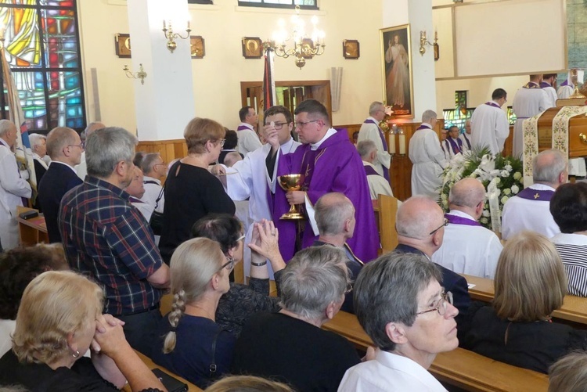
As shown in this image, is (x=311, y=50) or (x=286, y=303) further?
(x=311, y=50)

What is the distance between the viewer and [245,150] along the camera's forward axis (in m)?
10.5

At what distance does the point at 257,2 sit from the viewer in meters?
13.8

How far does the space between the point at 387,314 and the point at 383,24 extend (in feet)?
35.4

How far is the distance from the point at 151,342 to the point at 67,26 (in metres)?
10.2

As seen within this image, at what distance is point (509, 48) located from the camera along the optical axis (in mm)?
11492

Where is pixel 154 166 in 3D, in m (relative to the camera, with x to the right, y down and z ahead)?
(-1.22, -0.26, 6.00)

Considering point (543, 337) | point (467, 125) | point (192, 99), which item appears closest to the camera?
point (543, 337)

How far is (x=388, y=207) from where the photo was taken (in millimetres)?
5324

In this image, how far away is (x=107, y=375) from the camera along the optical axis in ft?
8.75

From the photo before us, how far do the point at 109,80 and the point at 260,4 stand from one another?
144 inches

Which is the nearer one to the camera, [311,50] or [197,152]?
[197,152]

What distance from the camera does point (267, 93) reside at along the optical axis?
9.32m

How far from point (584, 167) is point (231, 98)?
8.11 m

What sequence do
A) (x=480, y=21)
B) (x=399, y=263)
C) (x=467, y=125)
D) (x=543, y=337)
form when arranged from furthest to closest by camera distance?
1. (x=467, y=125)
2. (x=480, y=21)
3. (x=543, y=337)
4. (x=399, y=263)

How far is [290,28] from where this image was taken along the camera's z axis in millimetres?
14141

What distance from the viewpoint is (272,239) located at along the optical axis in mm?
3459

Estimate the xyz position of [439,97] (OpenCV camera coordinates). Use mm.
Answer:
(3479, -2351, 16359)

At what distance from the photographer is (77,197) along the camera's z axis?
3.19 m

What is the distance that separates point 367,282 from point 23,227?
231 inches

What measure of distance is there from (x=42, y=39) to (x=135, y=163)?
6.64 meters

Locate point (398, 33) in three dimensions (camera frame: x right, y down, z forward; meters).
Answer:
(1.83, -2.84, 11.96)

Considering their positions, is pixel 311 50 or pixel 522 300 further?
pixel 311 50
